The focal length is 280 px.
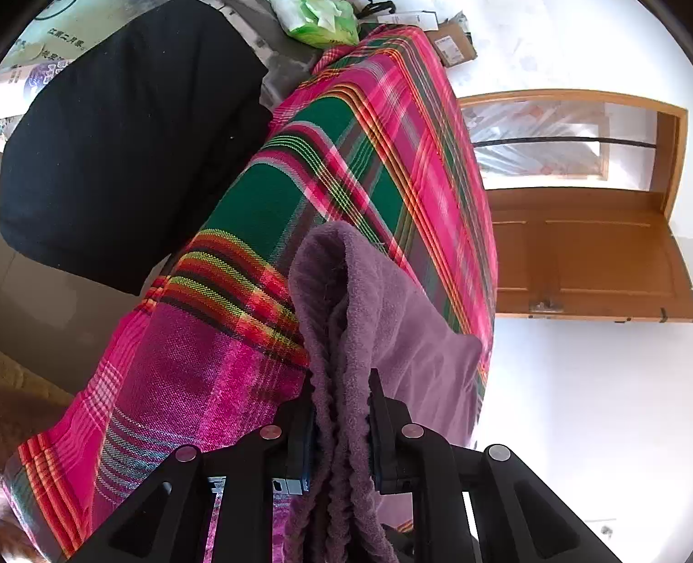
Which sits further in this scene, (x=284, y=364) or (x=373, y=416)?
(x=284, y=364)

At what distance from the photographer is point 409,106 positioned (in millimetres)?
234

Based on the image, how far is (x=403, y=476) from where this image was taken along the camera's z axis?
0.199ft

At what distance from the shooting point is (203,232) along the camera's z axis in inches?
3.74

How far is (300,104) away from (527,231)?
5.516 ft

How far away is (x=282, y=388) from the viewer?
11.1 centimetres

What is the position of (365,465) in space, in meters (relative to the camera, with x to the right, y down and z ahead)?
(0.006, 0.059, 0.077)

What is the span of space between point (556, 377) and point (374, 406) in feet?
5.186

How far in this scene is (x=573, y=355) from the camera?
112.1cm

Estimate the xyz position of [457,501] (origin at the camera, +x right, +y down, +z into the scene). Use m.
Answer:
(0.026, 0.050, 0.047)

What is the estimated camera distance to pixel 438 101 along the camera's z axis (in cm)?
33.9

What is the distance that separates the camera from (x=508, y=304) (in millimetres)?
1259

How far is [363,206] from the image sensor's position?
0.163m

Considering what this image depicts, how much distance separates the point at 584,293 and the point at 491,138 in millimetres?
1125

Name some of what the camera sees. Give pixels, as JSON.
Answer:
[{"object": "bunched purple towel", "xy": [392, 320]}]

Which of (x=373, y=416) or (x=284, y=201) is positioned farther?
(x=284, y=201)

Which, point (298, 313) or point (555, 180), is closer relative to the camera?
point (298, 313)

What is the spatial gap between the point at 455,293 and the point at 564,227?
1578mm
